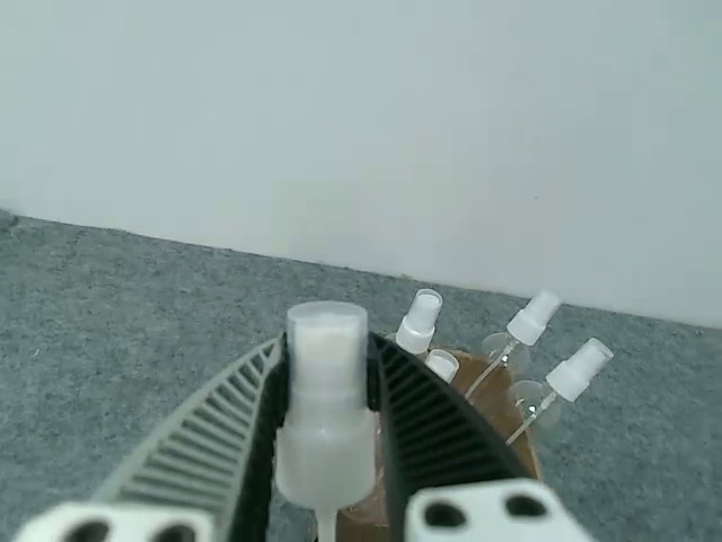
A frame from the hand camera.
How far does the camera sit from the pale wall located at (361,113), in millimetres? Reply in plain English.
About 470mm.

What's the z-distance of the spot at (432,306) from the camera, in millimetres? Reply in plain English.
The camera is 322mm from the spot at (432,306).

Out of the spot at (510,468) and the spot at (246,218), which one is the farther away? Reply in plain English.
The spot at (246,218) lies farther out.

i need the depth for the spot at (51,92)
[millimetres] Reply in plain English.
The spot at (51,92) sits about 428mm away.

